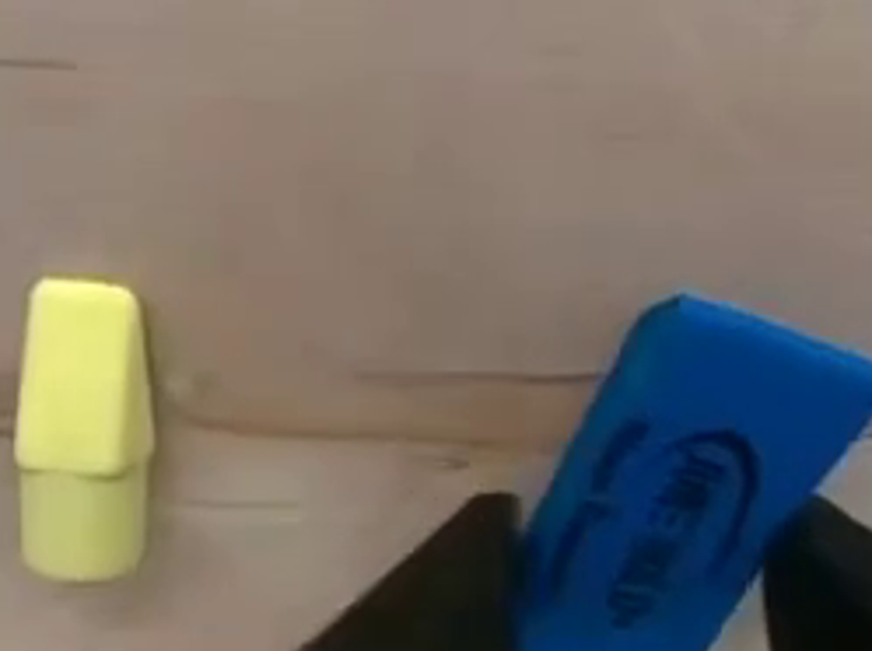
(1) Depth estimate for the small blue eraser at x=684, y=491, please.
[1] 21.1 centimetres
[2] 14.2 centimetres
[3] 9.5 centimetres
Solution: [3] 9.5 centimetres
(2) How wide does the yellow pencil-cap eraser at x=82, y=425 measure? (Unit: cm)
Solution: 1.2 centimetres
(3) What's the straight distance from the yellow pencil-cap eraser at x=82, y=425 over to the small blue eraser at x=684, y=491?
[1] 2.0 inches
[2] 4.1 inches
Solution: [1] 2.0 inches
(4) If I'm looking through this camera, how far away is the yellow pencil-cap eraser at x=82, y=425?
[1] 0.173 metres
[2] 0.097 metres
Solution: [2] 0.097 metres
